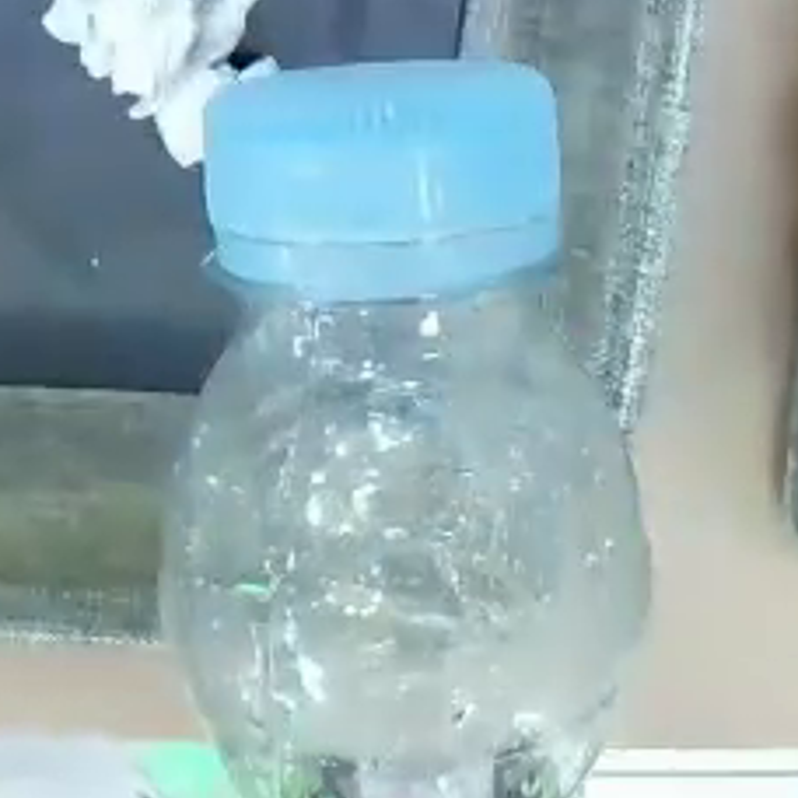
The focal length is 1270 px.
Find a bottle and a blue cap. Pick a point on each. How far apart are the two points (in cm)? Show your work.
Bottle: pixel (404, 568), depth ≈ 9.5 cm
Blue cap: pixel (365, 183), depth ≈ 9.4 cm
Gap in the image plane ≈ 2.9 cm
Depth gap = 9.5 - 9.4 = 0.1 cm
Total distance = √(gap in the image plane² + depth gap²) = √(2.9² + 0.1²) = 2.9 cm
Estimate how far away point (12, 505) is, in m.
0.365
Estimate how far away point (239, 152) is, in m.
0.097
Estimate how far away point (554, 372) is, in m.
0.103
